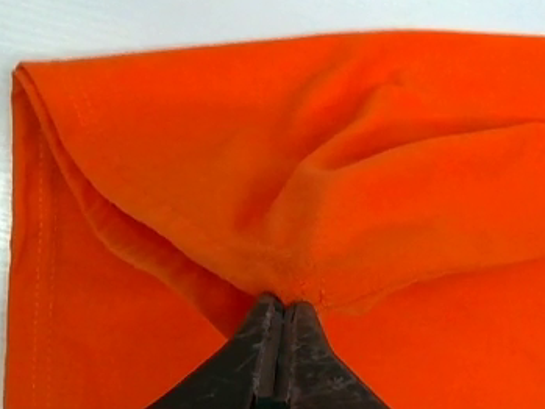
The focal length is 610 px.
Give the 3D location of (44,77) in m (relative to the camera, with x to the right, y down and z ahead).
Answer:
(-0.097, -0.054, 0.270)

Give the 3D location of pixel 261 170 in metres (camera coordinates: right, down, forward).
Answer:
(-0.005, -0.015, 0.287)

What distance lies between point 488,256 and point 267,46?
15.9 centimetres

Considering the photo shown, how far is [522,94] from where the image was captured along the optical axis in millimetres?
346

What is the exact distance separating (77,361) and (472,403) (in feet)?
0.674

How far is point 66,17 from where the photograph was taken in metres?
0.284

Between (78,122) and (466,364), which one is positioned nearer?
(78,122)

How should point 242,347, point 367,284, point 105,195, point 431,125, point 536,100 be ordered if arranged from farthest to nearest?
point 536,100, point 431,125, point 367,284, point 105,195, point 242,347

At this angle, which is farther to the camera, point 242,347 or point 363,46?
point 363,46

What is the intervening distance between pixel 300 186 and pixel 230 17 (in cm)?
9.5

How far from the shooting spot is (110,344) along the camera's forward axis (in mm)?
270

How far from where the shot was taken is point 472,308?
0.328m

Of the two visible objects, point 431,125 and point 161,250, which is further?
point 431,125

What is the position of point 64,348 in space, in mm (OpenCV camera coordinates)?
(-89, 62, 264)

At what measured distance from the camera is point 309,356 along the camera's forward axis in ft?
0.334

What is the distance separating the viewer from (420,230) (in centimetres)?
30.2

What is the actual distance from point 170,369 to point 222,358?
184 millimetres

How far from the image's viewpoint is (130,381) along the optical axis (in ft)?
0.889

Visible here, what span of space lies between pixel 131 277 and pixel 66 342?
39mm

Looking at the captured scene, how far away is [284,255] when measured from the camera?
26.5 cm

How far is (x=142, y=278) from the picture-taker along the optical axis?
27.6 cm

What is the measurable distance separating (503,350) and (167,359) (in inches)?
7.30

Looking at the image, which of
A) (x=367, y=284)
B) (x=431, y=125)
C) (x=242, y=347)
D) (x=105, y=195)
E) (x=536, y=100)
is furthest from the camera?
(x=536, y=100)
